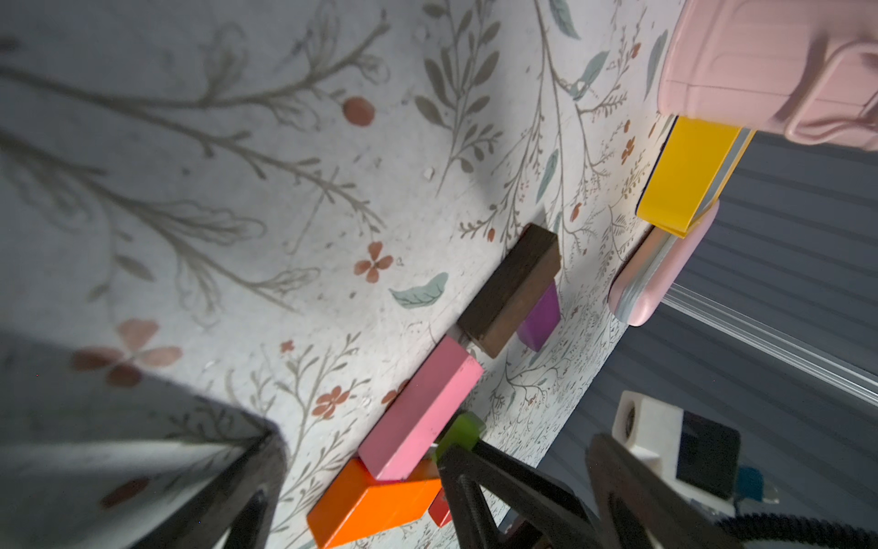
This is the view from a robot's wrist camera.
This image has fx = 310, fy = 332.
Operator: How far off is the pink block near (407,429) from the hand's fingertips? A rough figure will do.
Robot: around 0.04 m
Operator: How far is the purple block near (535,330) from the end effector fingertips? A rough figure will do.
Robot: around 0.11 m
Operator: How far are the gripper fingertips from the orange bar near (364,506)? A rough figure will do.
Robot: around 0.06 m
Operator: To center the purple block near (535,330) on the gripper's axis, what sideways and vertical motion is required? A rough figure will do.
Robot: right 0.06 m and down 0.02 m
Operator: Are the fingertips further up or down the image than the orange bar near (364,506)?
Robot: up
